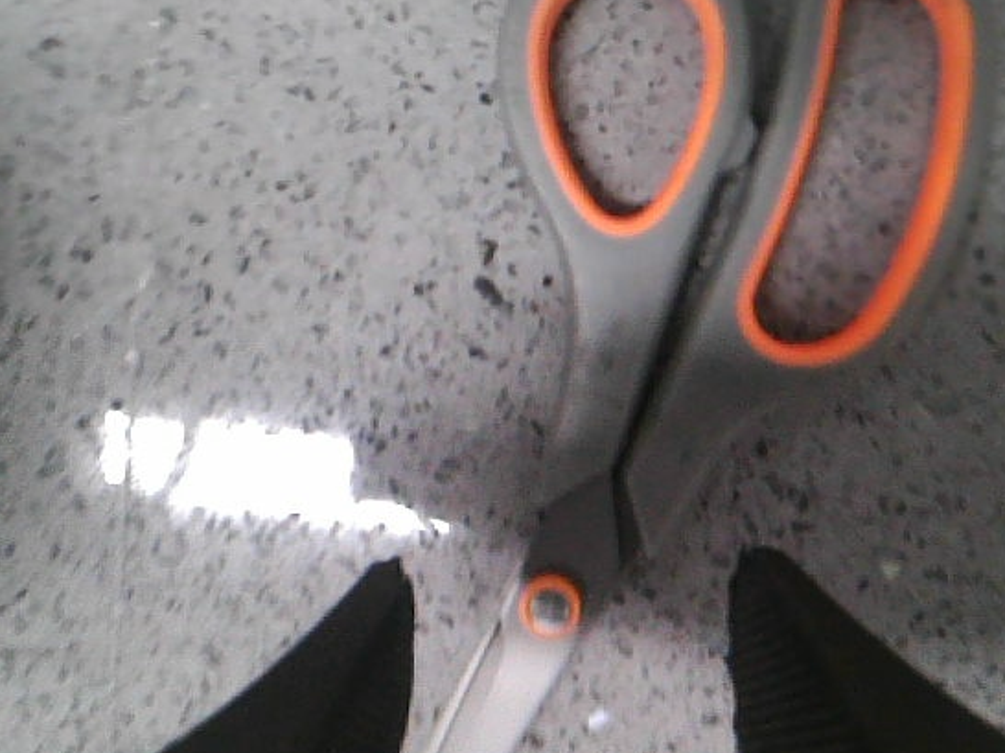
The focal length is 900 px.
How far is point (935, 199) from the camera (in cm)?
14.2
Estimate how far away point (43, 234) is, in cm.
15.7
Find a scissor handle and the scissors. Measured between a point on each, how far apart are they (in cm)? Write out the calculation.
Scissor handle: pixel (731, 369), depth ≈ 14.2 cm
Scissors: pixel (667, 370), depth ≈ 14.5 cm
Gap in the image plane ≈ 1.0 cm
Depth gap = 14.5 - 14.2 = 0.3 cm
Straight-line distance = sqrt(gap in the image plane^2 + depth gap^2) = sqrt(1.0^2 + 0.3^2) = 1.0 cm
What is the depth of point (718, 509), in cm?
15.5
